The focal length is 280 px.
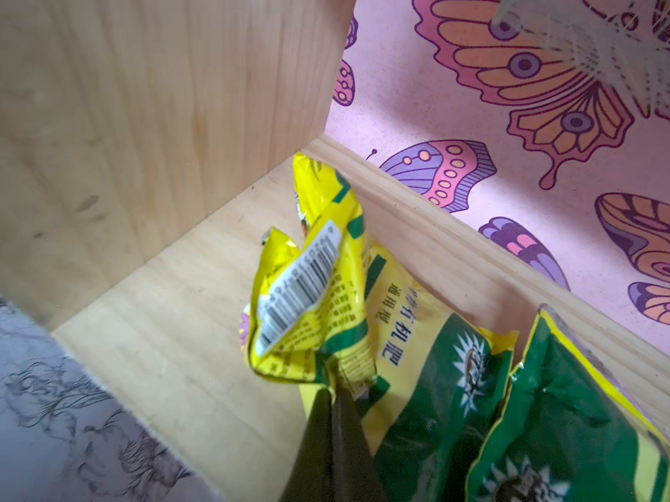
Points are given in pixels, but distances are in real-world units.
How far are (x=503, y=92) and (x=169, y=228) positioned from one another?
30.9cm

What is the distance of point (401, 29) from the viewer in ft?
0.925

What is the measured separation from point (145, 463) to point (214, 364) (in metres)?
0.226

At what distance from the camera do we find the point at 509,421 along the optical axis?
0.118 m

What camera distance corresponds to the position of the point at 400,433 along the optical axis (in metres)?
0.097

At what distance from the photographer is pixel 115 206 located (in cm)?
10.3

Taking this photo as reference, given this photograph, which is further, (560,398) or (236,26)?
(560,398)

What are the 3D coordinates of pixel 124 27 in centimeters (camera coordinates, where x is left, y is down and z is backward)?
(5.7, -5.6, -7.5)

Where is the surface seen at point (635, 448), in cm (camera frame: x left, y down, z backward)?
(-12.1, 7.4, -11.5)

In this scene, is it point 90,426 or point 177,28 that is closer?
point 177,28

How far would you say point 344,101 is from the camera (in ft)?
1.151

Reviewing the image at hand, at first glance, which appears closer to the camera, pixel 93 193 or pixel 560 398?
pixel 93 193

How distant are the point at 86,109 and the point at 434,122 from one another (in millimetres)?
316

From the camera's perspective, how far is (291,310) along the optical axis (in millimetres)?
72

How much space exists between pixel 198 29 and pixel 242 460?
14.0 centimetres

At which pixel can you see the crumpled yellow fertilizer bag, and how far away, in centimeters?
(310,295), 7.4 centimeters

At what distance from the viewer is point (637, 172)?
0.265m

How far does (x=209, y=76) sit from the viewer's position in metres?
0.106
